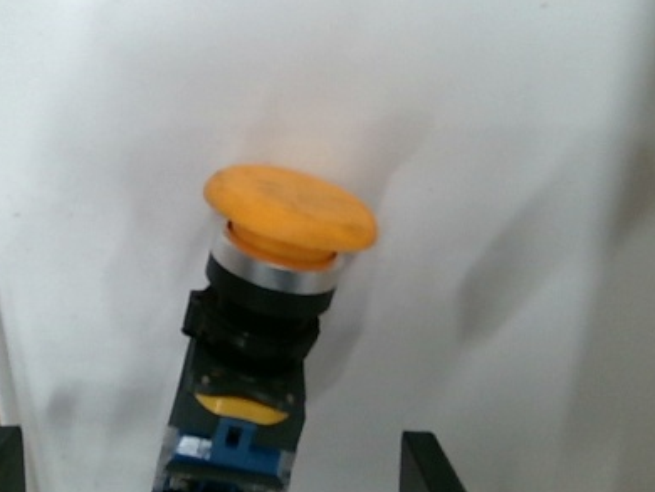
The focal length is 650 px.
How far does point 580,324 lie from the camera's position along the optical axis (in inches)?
7.08

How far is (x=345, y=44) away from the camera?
0.15 metres

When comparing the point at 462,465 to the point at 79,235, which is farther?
the point at 462,465

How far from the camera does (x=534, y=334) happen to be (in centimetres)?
18.0

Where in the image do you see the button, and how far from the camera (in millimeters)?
(257, 328), 149 millimeters

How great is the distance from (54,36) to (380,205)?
0.289ft

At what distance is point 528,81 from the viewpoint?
154 mm

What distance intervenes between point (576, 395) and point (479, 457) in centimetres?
3.3

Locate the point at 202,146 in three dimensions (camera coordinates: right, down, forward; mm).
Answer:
(-31, -24, 157)

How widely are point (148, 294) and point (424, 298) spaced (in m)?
0.07

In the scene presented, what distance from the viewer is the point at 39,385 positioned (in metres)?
0.18

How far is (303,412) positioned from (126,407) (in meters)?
0.06

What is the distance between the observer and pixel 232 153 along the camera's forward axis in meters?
0.16

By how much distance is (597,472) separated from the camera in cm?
19.9

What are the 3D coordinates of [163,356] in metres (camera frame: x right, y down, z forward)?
(-0.046, 0.031, 0.179)

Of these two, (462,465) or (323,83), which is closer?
(323,83)

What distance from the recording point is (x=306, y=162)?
0.521 ft

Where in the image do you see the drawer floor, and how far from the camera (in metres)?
[511, 59], 0.152 metres
